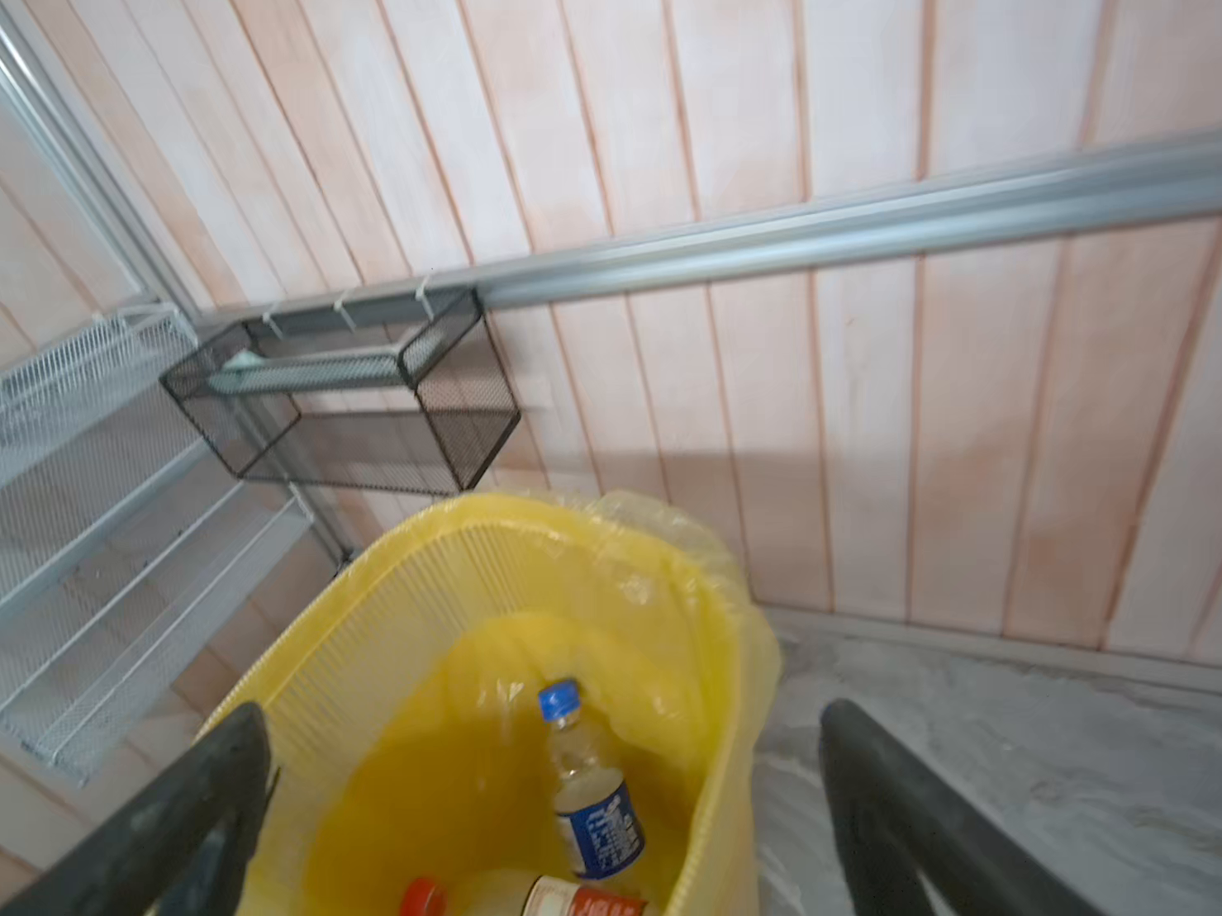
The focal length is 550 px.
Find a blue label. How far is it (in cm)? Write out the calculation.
Position in the image: (605, 837)
Endpoints: (568, 846), (638, 821)
Size in pixels = √((638 − 568)² + (846 − 821)²) = 74 px
Physical size ≈ 4.7 cm
Distance from the camera = focal length × physical size ÷ size in pixels = 550 × 4.7 ÷ 74 = 34.9 cm
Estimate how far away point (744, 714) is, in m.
0.214
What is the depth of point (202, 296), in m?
0.694
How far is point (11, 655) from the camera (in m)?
0.551
